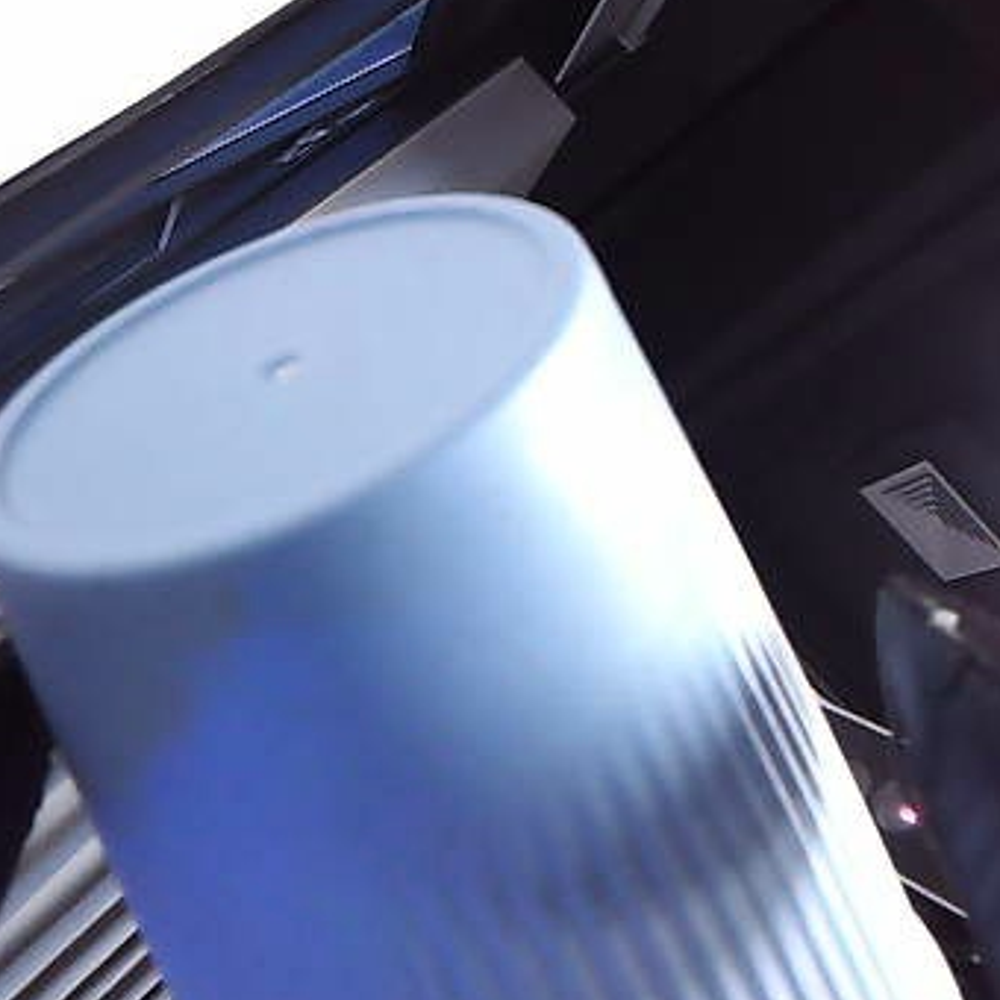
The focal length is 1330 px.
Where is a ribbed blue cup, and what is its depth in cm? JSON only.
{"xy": [398, 654], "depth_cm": 9.3}
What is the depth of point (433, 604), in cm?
9.2
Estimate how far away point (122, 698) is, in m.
0.10
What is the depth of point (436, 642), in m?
0.09
